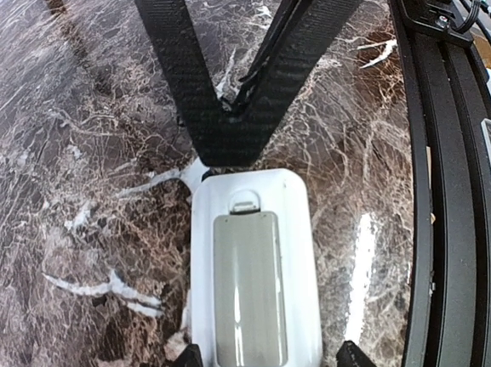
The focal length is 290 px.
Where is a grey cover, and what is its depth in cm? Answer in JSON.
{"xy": [247, 290], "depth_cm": 9.8}
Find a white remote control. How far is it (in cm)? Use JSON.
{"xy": [255, 209], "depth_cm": 11.0}
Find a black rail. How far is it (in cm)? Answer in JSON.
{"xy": [442, 209], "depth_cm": 13.4}
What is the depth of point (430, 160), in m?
0.149
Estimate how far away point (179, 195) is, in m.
0.139
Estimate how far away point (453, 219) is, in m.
0.131
